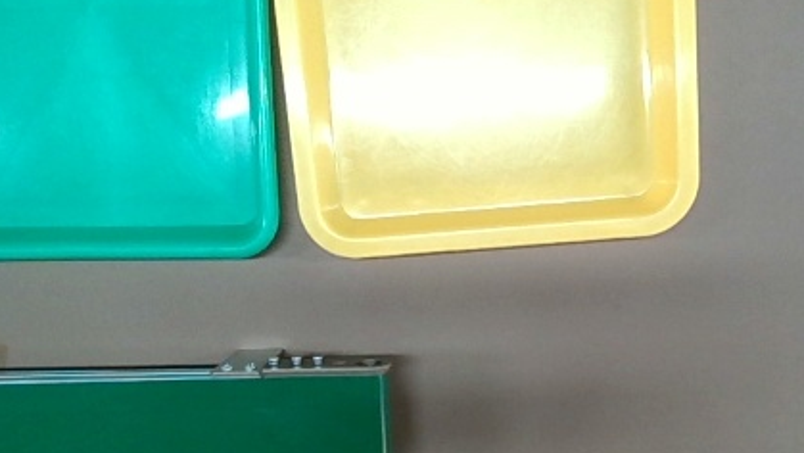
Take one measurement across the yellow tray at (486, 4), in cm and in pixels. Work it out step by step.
True span ≈ 26.3 cm
Edge pixels: (283, 54), (696, 44)
Span in the image = sqrt((696 - 283)^2 + (54 - 44)^2) = 413 px
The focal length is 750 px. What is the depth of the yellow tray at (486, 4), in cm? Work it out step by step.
Distance from the camera = focal length * true span / span in the image = 750 * 26.3 / 413 = 47.8 cm
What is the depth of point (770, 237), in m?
0.516
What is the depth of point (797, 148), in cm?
50.4
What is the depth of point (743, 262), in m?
0.520
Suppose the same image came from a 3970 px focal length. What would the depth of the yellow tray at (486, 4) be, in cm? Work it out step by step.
Distance from the camera = focal length * true span / span in the image = 3970 * 26.3 / 413 = 252.8 cm
